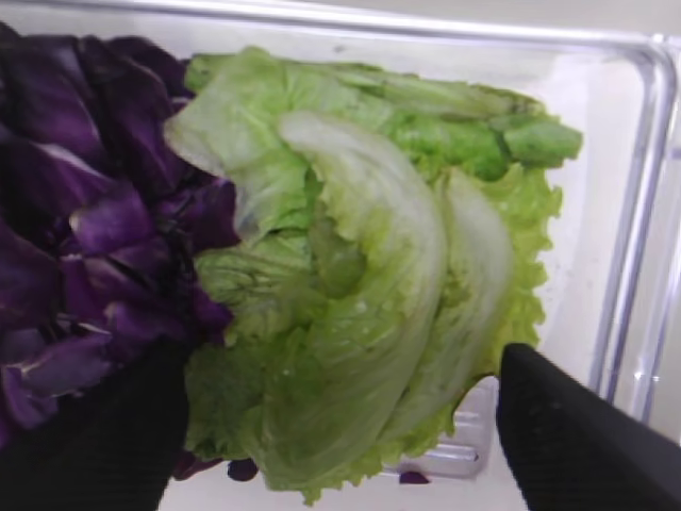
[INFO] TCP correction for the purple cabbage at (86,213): 6.3 cm to the left; 3.3 cm up
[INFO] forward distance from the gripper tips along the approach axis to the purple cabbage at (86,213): 2.5 cm
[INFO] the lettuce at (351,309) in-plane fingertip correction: 0.2 cm to the right; 1.3 cm up
